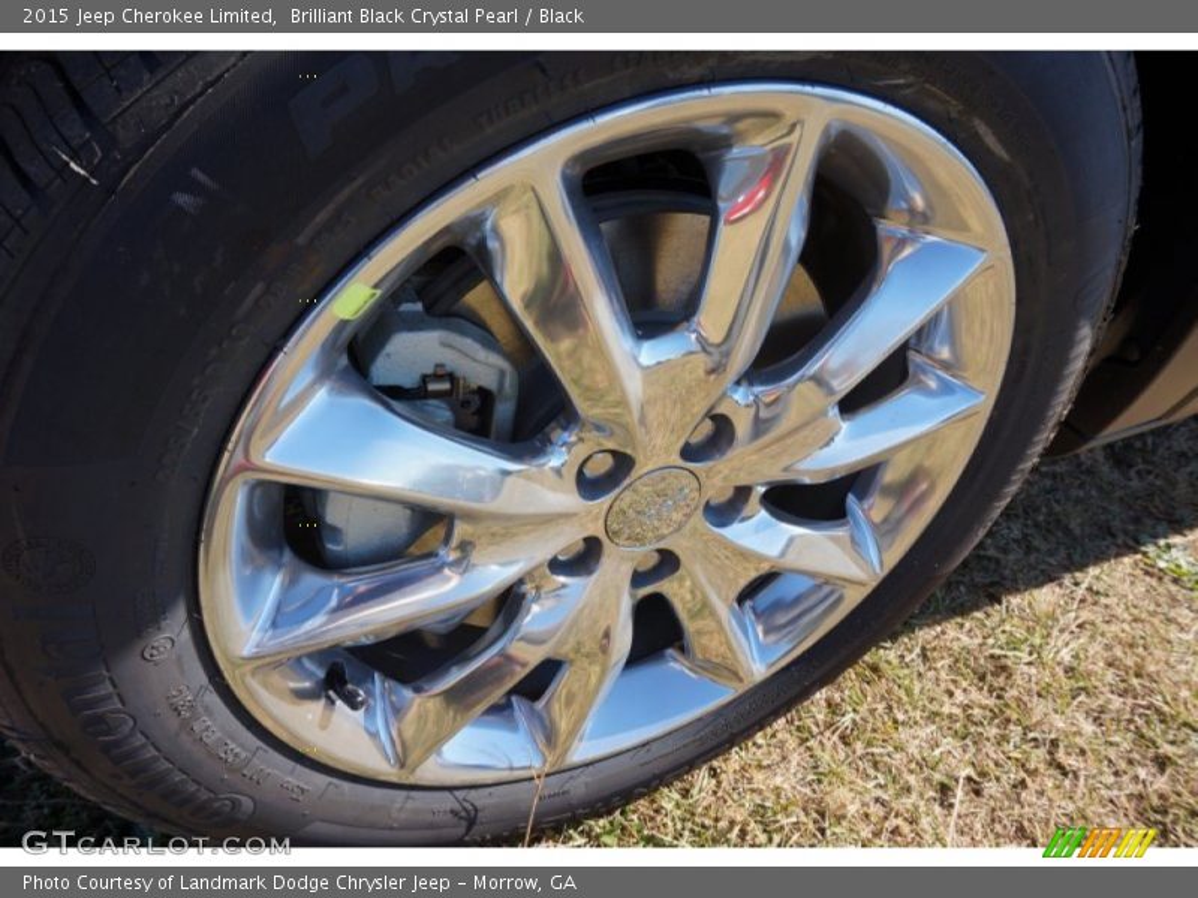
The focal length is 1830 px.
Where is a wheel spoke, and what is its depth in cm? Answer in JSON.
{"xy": [734, 277], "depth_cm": 94.4}
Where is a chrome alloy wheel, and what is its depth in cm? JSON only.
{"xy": [613, 449], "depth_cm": 96.9}
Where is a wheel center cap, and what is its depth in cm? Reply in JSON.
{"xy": [653, 508], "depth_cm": 101.0}
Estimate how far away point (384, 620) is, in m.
0.975
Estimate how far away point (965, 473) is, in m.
1.114
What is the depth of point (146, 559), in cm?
89.0
